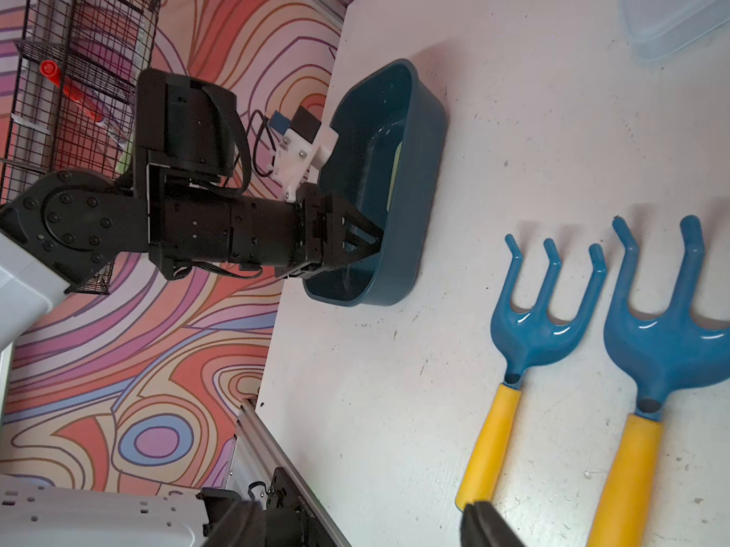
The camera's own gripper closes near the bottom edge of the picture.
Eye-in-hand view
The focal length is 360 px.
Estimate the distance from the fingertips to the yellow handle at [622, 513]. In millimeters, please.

195

